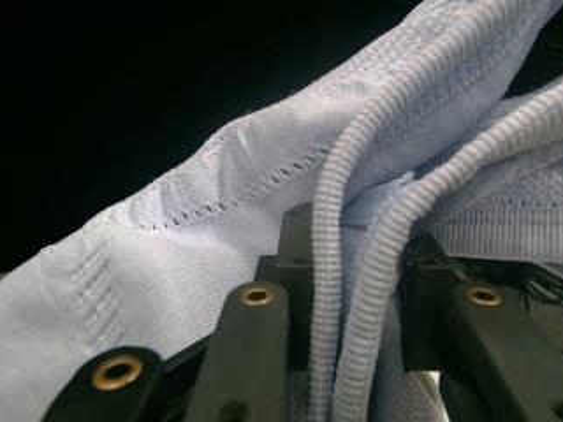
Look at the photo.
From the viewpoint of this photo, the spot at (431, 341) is 7.6 centimetres away.
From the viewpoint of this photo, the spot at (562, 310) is 138.2 centimetres away.
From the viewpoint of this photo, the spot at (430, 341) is 7.7 centimetres away.
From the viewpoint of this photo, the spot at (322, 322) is 7.4 centimetres away.
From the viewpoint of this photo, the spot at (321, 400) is 7.5 centimetres away.
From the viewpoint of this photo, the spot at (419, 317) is 7.6 centimetres away.
